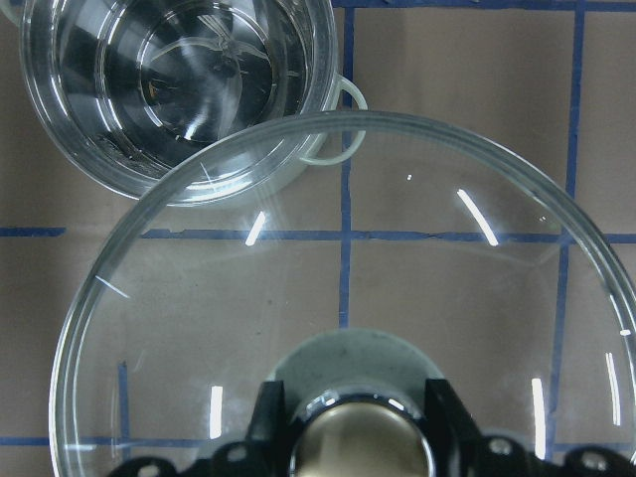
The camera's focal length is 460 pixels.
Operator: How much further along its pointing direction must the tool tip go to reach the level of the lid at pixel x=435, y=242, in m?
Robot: 0.338 m
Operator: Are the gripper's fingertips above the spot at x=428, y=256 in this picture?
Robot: no
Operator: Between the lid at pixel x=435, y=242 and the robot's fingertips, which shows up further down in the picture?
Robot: the robot's fingertips
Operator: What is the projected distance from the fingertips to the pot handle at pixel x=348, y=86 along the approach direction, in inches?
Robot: 8.7 in
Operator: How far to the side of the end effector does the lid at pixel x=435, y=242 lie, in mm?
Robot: right by 111 mm
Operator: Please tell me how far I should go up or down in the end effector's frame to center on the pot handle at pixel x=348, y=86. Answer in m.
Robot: up by 0.153 m
